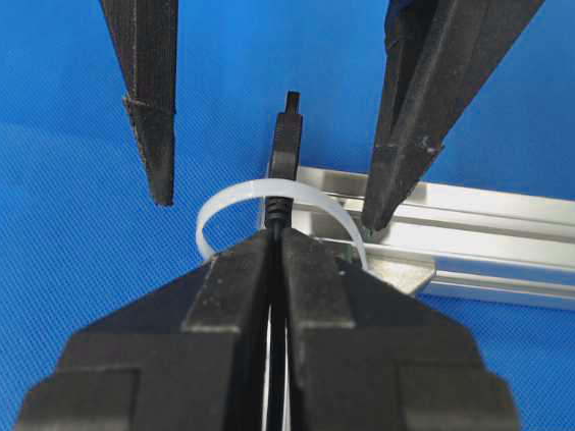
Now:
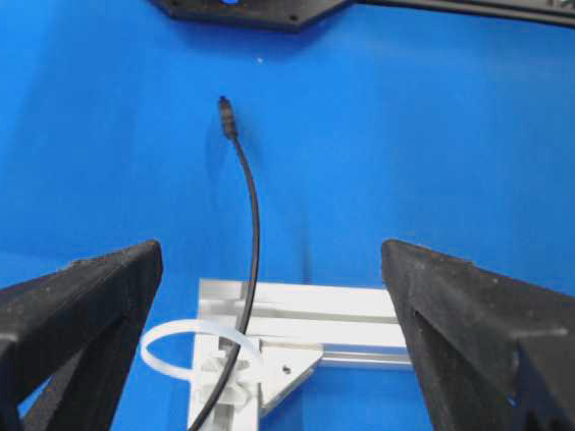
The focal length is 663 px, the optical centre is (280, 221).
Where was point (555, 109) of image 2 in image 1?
out of view
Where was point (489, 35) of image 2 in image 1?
out of view
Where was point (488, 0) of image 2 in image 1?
out of view
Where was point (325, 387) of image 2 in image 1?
hidden
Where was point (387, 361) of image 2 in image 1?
[516, 290]
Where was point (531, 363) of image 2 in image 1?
on the gripper
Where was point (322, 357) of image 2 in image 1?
[431, 279]
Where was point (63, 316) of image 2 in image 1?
on the gripper
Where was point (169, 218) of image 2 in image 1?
[222, 102]
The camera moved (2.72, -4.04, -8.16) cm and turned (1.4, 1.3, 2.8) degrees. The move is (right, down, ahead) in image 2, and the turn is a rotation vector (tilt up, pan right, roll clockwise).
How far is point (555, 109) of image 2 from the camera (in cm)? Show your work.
In image 1: out of view, so can't triangulate
Depth by eye ≈ 45.0 cm
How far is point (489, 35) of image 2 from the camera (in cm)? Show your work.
In image 1: out of view, so can't triangulate
Depth by eye ≈ 49.0 cm
